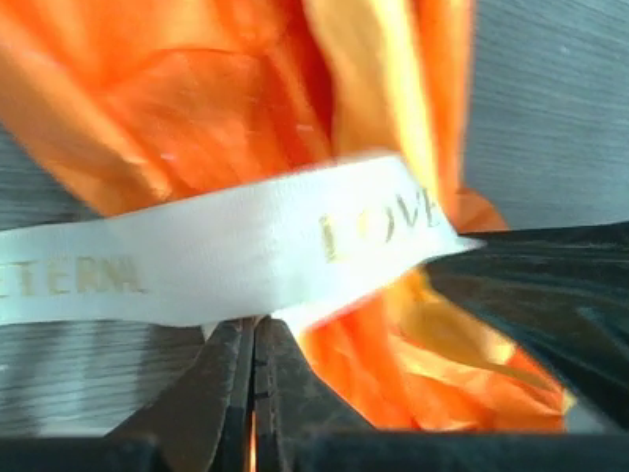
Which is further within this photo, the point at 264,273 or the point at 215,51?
the point at 215,51

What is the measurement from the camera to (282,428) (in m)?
0.081

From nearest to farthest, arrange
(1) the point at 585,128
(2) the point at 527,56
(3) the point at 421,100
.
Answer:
(3) the point at 421,100
(2) the point at 527,56
(1) the point at 585,128

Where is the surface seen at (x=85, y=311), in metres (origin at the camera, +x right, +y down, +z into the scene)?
(-0.061, 0.020, 0.176)

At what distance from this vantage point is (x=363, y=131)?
162 mm

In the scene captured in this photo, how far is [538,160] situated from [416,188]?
18.3cm

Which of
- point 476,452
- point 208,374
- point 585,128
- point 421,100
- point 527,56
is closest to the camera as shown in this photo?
point 476,452

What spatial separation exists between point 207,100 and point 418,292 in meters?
0.077

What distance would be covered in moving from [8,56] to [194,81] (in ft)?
0.148

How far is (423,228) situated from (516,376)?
81 mm

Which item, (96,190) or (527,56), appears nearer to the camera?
(96,190)

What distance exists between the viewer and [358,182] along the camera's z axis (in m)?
0.139

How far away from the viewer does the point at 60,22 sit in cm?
14.2

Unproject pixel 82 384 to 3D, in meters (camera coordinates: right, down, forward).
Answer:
(-0.068, 0.043, 0.193)

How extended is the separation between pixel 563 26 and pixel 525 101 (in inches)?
1.40

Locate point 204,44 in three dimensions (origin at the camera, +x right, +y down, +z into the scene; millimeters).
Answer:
(-27, -46, 163)

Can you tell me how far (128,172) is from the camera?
14.8 cm

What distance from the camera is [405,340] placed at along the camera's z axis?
0.194m

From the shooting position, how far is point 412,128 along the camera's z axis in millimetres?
156

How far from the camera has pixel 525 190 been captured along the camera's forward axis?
31.4cm

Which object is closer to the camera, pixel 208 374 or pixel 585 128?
pixel 208 374

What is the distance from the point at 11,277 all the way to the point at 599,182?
0.957 feet

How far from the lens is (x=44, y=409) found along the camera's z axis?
18.7cm
